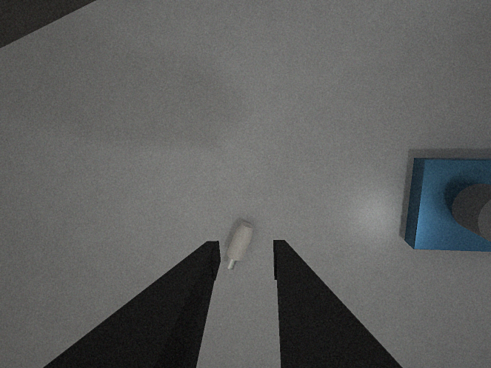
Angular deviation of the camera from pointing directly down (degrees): 15
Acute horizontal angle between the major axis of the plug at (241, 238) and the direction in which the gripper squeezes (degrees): 66
